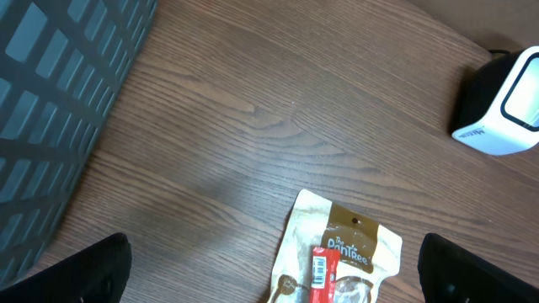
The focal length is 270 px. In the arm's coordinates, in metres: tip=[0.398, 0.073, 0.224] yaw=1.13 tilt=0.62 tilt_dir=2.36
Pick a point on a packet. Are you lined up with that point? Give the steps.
Packet: at (324, 225)
Going straight down, the gripper lands at: (223, 204)
Gap right in the image ≈ 0.118 m
Gap up in the image ≈ -0.024 m
Image right, in the arm's axes = (cos(yaw), sin(yaw)) = (cos(1.13), sin(1.13)) = (0.427, 0.904)
Image up, in the arm's axes = (-sin(yaw), cos(yaw)) = (-0.904, 0.427)
Move = gap right × image right + gap up × image up = 0.118 × (0.427, 0.904) + (-0.024) × (-0.904, 0.427) = (0.072, 0.096) m
New position = tip + move = (0.398, 0.073) + (0.072, 0.096) = (0.470, 0.169) m
Distance to move = √(0.072² + 0.096²) = 0.120 m
Lined up (within 0.02 m)? 0.120 ≥ 0.02, so no
